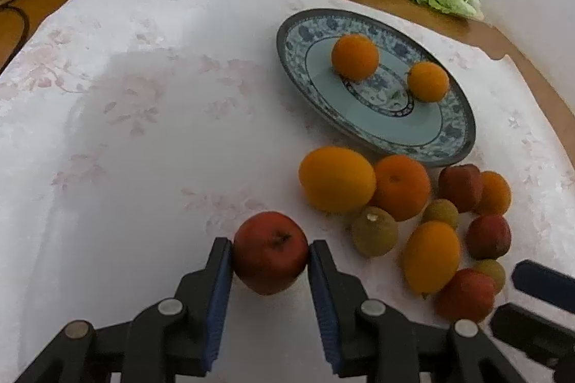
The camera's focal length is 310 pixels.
Query: Was the camera aimed too far left to have the blue patterned plate at [455, 135] centred?
Result: yes
Query: If a grasp were aimed at the exact centre of this view, on which side of the blue patterned plate at [455, 135] would the gripper close, left or right?
Result: left
